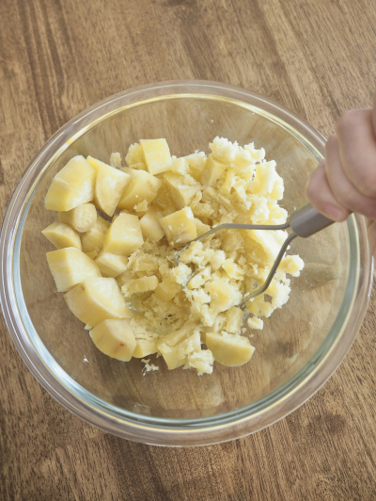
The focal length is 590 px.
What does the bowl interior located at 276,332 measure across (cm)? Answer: 21.9 cm
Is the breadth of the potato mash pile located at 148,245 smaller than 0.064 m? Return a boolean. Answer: false
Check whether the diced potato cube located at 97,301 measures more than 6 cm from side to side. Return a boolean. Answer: false
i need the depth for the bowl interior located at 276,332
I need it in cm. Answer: 39.8 cm
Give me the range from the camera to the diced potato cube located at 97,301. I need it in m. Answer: 0.369 m
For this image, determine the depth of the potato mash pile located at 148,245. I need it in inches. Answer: 15.7 in
